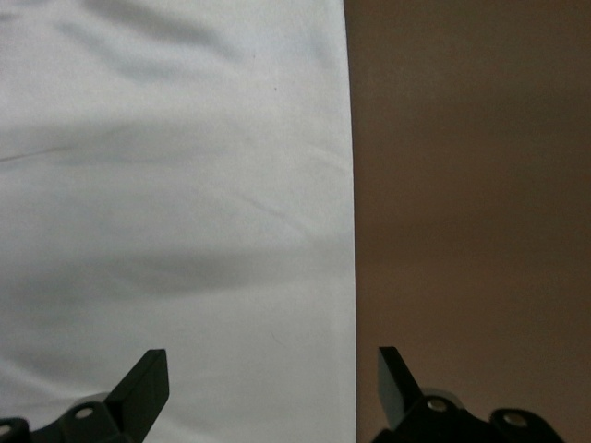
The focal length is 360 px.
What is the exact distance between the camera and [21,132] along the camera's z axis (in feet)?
0.749

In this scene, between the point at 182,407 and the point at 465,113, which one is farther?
the point at 182,407

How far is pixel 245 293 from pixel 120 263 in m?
0.095

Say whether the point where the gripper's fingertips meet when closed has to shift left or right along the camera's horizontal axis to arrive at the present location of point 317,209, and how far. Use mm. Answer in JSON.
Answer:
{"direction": "right", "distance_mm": 25}

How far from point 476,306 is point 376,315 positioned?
0.091 metres

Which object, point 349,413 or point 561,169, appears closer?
point 561,169

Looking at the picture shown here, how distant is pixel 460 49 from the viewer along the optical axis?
24.7 cm

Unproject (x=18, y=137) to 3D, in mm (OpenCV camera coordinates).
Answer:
(-181, -56, 229)

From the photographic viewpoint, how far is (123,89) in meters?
0.228

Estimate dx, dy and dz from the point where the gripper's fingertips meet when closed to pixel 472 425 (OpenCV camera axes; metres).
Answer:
(0.061, -0.002, -0.062)

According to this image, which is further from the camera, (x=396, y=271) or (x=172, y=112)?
(x=396, y=271)

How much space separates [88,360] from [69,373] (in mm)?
19

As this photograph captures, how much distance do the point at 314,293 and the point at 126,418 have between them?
0.188 m

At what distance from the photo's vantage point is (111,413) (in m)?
0.108

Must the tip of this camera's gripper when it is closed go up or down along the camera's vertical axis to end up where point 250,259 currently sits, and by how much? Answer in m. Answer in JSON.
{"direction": "up", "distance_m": 0.032}

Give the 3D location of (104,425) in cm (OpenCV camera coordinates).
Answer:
(-5.3, 5.5, 9.7)

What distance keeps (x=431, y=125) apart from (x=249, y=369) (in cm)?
24.4

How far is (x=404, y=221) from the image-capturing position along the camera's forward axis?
0.920 ft

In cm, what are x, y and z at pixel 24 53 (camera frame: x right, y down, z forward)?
(-16.6, -10.3, 21.6)

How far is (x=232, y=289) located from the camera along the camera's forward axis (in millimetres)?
279

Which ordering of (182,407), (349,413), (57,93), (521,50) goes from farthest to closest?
(349,413), (182,407), (521,50), (57,93)

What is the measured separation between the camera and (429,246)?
289 millimetres

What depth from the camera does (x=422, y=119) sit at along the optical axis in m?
0.258

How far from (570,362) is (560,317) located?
0.057 meters

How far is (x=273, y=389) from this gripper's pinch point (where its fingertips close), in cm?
17.1

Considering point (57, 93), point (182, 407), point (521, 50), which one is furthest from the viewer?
point (182, 407)

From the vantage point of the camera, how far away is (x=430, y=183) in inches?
10.76
